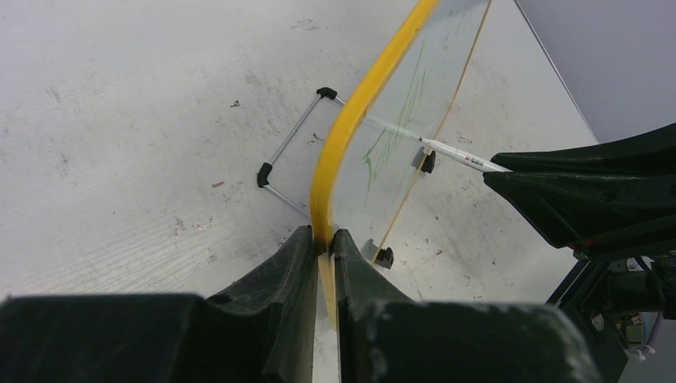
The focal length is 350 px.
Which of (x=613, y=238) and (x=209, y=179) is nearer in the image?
(x=613, y=238)

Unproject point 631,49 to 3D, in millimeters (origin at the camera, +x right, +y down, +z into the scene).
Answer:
(567, -281, 654)

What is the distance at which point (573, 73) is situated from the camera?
0.744m

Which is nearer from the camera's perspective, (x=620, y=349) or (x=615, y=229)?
(x=615, y=229)

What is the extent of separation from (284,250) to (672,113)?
86.2 centimetres

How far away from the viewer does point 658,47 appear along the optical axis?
0.625 meters

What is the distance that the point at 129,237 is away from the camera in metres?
0.293

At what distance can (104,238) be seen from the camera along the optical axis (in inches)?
11.20

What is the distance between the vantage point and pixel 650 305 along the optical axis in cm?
51.0

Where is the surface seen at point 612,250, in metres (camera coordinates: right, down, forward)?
(0.196, 0.039, 0.242)

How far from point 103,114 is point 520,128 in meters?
0.602

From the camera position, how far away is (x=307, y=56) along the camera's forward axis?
42.9cm

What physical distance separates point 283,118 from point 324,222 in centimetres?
29.2

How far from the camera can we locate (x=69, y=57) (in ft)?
1.018

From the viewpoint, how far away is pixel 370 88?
10.6 cm

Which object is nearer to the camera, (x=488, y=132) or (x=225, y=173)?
(x=225, y=173)

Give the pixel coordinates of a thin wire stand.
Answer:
(264, 175)

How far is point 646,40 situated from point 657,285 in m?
0.452
